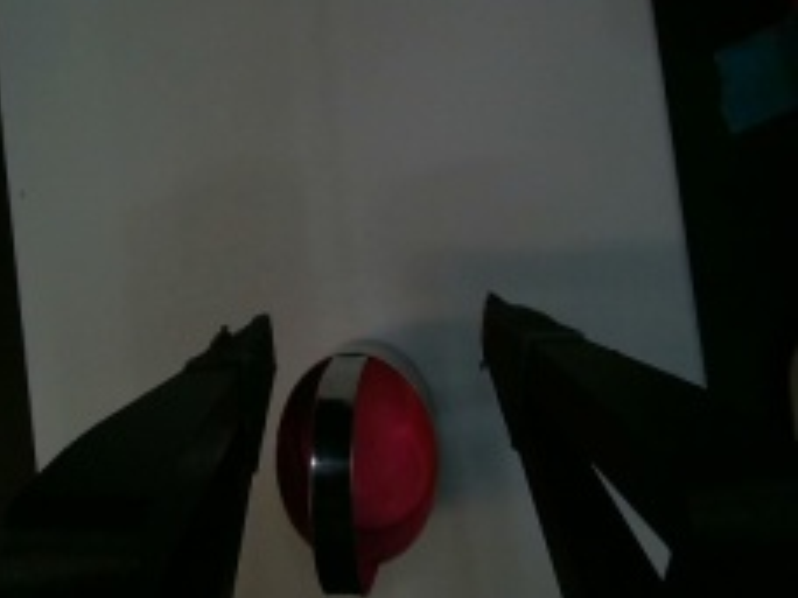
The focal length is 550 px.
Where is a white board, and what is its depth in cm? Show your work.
Position in the image: (288, 71)
Opposite edges: (19, 262), (677, 195)
Size in pixels = √((677 − 19)² + (262 − 195)²) = 661 px
True size ≈ 24.3 cm
Distance = focal length × true size / size in pixels = 550 × 24.3 / 661 = 20.2 cm
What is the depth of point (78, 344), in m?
0.213
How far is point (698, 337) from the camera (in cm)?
17.6
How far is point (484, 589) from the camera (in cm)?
18.6
